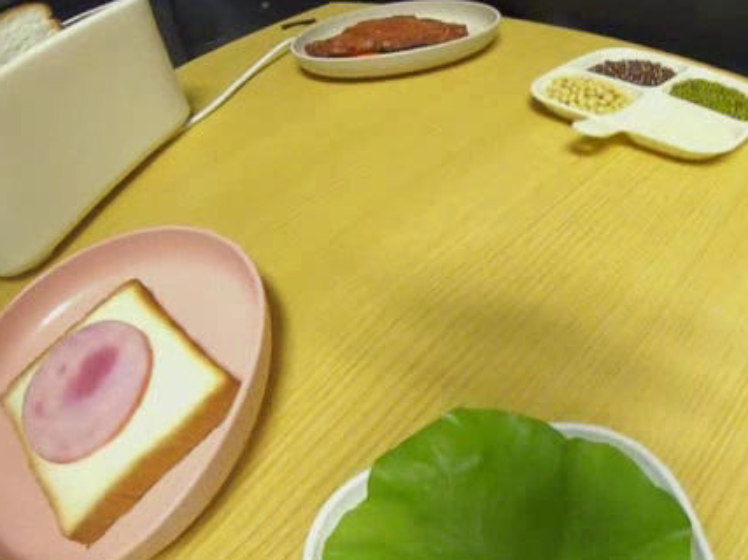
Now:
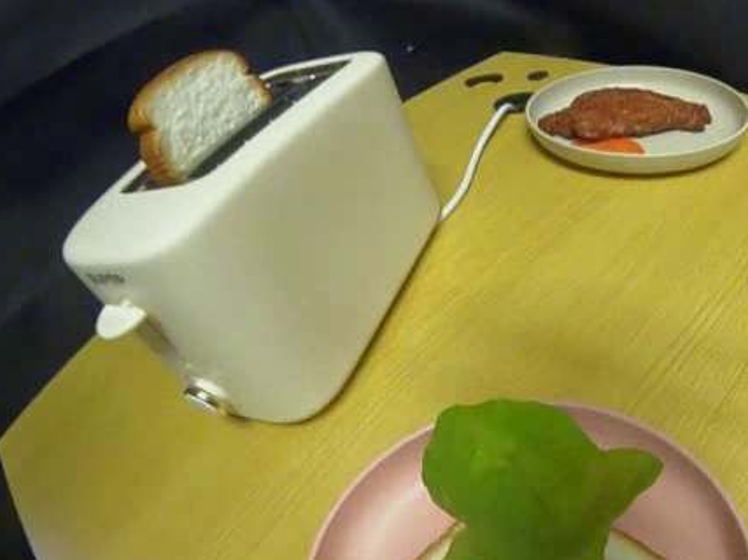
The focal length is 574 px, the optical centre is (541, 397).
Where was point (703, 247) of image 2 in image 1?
[388, 127]
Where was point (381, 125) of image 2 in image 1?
[133, 46]
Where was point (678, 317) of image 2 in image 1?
[330, 179]
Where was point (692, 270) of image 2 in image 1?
[366, 144]
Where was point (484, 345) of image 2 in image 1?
[166, 214]
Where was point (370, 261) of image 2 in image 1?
[99, 150]
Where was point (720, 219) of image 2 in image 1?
[420, 106]
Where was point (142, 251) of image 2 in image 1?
out of view
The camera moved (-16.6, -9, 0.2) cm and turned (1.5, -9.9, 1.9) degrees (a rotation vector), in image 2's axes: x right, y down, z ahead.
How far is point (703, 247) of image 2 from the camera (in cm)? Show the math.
Match in image 1: (388, 127)
Lens distortion: too large to triangulate
Depth by eye ≈ 37.8 cm
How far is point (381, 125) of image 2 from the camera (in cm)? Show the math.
Match in image 1: (133, 46)
Lens distortion: too large to triangulate
Depth by eye ≈ 30.7 cm
